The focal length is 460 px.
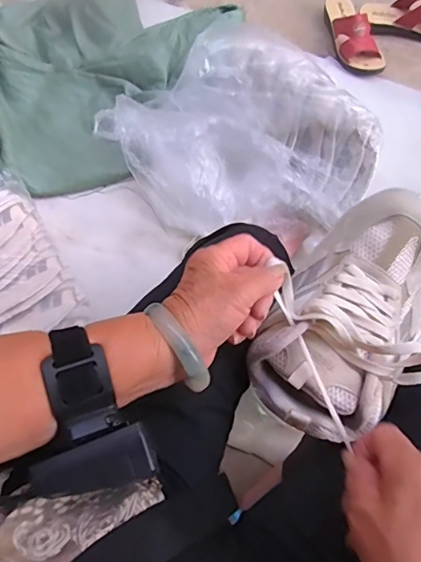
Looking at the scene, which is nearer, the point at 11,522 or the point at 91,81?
the point at 11,522

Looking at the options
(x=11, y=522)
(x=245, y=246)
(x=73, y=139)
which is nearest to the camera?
(x=11, y=522)

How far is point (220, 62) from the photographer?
32.15 inches

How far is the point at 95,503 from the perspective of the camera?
307 millimetres

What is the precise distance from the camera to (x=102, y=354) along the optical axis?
0.280 m

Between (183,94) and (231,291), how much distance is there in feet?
2.048

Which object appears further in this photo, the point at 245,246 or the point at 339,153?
the point at 339,153

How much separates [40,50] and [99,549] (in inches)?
43.08

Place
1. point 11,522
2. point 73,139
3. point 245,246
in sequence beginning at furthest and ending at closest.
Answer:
point 73,139 > point 245,246 > point 11,522

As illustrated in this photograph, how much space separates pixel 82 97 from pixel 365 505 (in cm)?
99.7

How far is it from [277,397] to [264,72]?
25.73 inches

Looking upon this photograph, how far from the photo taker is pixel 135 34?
1033mm

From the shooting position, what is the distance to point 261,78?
82.7 cm

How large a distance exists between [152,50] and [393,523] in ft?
3.158

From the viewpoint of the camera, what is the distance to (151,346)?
0.293 metres

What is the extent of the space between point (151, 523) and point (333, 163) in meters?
0.663

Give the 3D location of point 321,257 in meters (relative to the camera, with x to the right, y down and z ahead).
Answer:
(0.099, -0.021, 0.407)

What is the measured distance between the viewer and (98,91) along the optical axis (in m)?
1.002

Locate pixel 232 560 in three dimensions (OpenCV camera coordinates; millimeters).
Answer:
(14, 181, 309)

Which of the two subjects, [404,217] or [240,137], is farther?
[240,137]

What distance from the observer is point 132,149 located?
0.735 m

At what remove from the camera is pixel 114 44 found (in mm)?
1035

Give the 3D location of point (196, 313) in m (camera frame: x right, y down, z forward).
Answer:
(-0.009, 0.021, 0.302)
